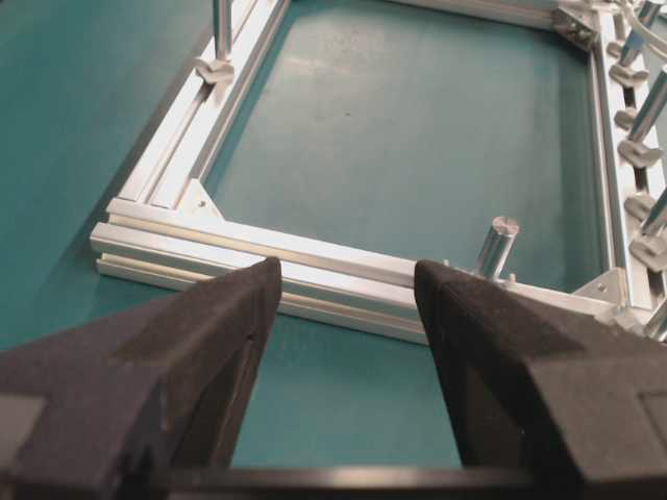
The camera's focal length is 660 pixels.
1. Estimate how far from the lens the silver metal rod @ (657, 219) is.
The distance between the lens and the silver metal rod @ (657, 219) is 36.0 centimeters.
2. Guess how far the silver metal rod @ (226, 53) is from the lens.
Along the camera's viewing axis, the silver metal rod @ (226, 53) is 44.2 centimeters out.
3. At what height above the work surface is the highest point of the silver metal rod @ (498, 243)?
Measured up from the work surface, the highest point of the silver metal rod @ (498, 243) is at 8.1 centimeters.
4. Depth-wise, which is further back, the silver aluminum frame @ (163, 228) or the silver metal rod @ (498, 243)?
Ranking the silver aluminum frame @ (163, 228) and the silver metal rod @ (498, 243) by depth, the farther comes out as the silver aluminum frame.
